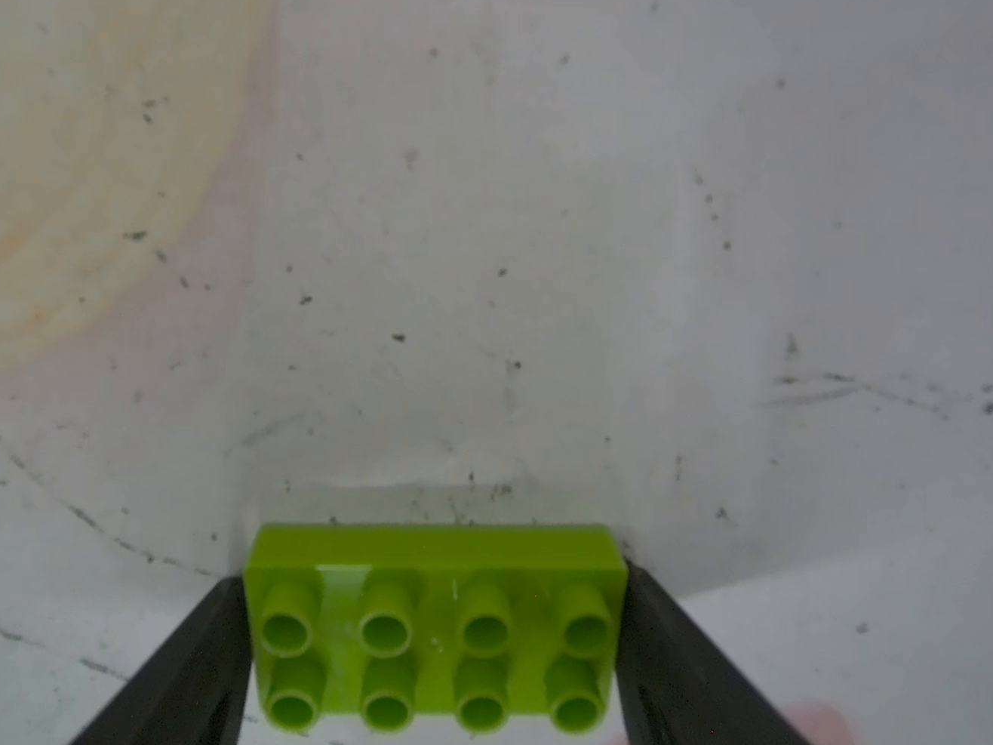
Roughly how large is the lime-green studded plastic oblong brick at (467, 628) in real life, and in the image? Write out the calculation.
Actual size ≈ 6.0 cm
Edge pixels: (252, 628), (618, 629)
Size in the image = sqrt((618 - 252)^2 + (629 - 628)^2) = 366 px
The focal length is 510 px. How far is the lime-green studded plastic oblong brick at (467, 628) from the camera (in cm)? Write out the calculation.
Distance from the camera = focal length * actual size / size in the image = 510 * 6.0 / 366 = 8.4 cm
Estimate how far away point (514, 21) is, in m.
0.070
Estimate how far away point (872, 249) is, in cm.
7.8
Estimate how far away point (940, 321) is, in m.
0.082
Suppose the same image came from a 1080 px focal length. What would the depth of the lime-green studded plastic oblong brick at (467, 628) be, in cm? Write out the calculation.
Distance from the camera = focal length * actual size / size in the image = 1080 * 6.0 / 366 = 17.7 cm
